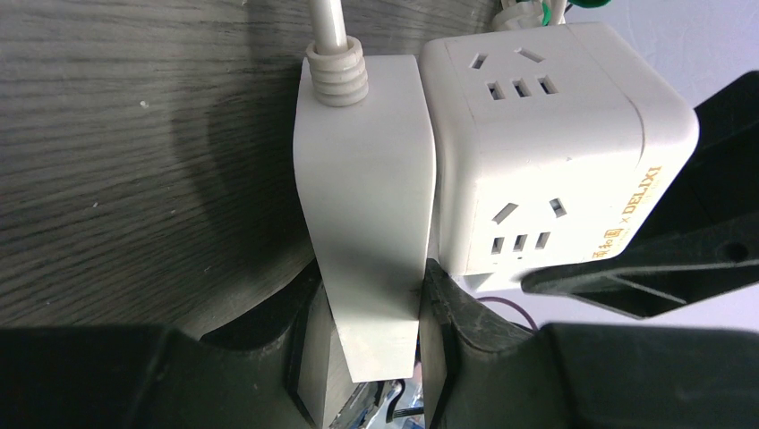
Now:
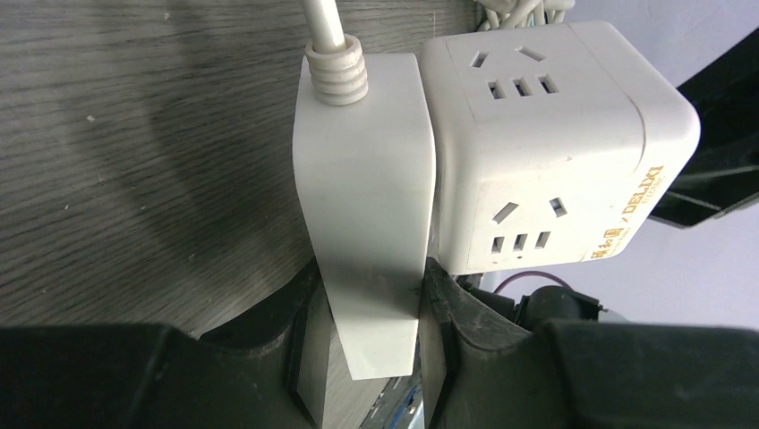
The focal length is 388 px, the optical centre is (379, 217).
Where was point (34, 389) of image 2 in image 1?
on the gripper
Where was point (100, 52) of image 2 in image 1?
[170, 30]
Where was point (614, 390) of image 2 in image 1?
on the gripper
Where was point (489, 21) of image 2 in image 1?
hidden
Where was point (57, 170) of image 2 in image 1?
[95, 160]
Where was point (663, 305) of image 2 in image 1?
hidden
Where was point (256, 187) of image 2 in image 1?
[282, 198]
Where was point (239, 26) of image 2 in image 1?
[305, 25]
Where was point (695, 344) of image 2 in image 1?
on the gripper
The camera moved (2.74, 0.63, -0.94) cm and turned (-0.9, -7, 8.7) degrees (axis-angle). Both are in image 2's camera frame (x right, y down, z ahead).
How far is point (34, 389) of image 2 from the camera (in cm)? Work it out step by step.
In image 1: it moves with the camera, so can't triangulate
Depth by eye ≈ 3.1 cm
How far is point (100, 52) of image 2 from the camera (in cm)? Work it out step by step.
In image 1: (170, 30)
Lens distortion: small
Without the rotation = (170, 30) rotated by (0.9, 7, -8.7) degrees = (202, 62)
Shift in x = 202 - 100 = 102 px
Pixels from centre = 202 - 379 = -177 px
Depth = (focal length * move right - pixels from centre * move ahead) / shift = (388 * 2.74 - (-177) * (-0.94)) / 102 = (1063.12 - 166.38) / 102 = 896.74 / 102 = 8.8 cm
